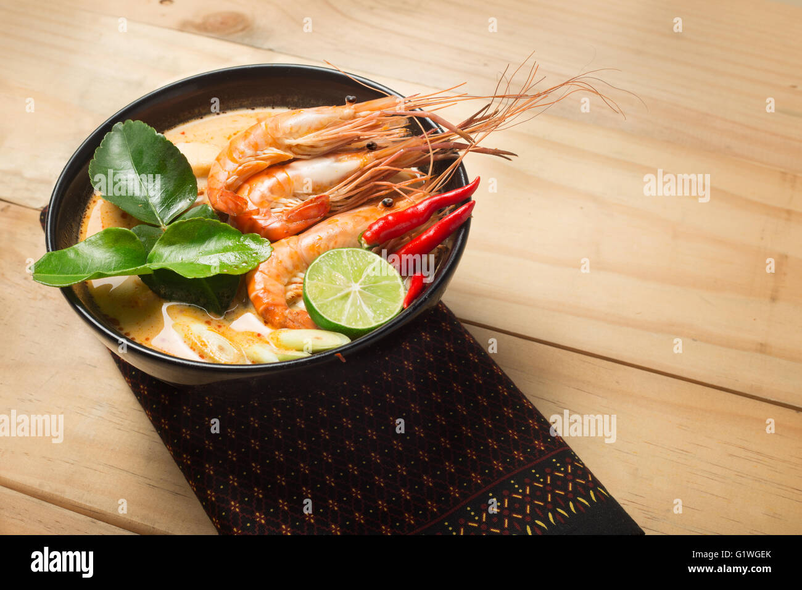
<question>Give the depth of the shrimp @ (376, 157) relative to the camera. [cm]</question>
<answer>50.6</answer>
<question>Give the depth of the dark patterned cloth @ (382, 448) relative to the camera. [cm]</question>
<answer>47.9</answer>
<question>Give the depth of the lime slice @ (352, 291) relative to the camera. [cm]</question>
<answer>44.5</answer>
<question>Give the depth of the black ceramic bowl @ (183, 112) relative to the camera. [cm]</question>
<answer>51.0</answer>
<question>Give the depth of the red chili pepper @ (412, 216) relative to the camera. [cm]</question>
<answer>46.6</answer>
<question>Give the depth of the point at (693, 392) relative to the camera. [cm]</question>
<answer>51.8</answer>
